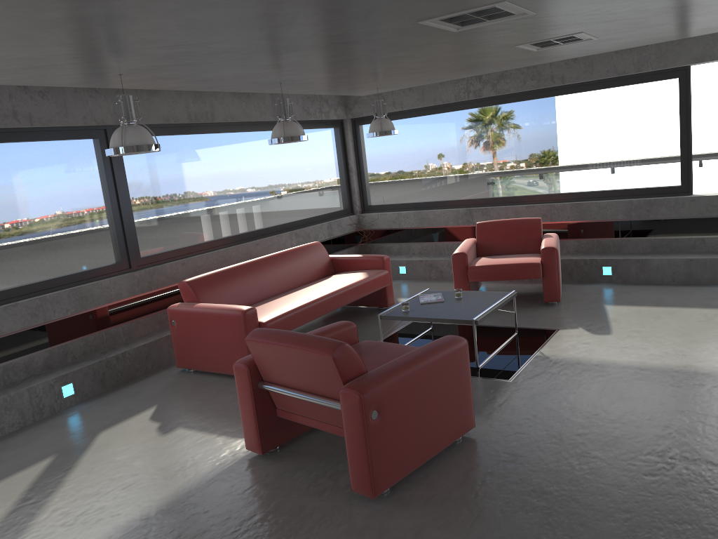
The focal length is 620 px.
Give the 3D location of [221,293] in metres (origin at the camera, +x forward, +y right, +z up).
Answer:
(6.27, -1.38, -0.24)

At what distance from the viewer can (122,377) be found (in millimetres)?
5935

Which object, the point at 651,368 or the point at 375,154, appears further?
the point at 375,154

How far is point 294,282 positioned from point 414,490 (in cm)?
398

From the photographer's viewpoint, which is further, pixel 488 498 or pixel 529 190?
pixel 529 190

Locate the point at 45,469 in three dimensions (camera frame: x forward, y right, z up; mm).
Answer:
(4304, -2172, -1386)

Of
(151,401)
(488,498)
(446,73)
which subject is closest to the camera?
(488,498)

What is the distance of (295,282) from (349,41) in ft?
11.5

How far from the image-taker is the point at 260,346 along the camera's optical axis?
150 inches

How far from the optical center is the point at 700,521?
2941 mm

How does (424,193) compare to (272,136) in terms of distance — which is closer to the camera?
(272,136)

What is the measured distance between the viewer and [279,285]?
6.96 m

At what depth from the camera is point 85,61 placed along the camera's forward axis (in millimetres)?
3856

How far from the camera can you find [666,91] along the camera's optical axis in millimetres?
7395

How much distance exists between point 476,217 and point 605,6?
4886 millimetres

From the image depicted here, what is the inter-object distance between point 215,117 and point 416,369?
4.88 meters

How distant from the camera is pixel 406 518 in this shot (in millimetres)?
3239

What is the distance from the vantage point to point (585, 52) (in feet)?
20.9

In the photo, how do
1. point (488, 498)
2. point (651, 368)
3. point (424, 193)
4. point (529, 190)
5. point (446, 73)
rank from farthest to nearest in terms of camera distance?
point (424, 193) → point (529, 190) → point (446, 73) → point (651, 368) → point (488, 498)

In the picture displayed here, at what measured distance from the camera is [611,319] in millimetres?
6184

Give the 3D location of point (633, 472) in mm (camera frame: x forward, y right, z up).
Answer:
(3422, 1511, -1117)

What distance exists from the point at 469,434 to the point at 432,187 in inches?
225

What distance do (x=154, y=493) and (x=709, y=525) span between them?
3.03m
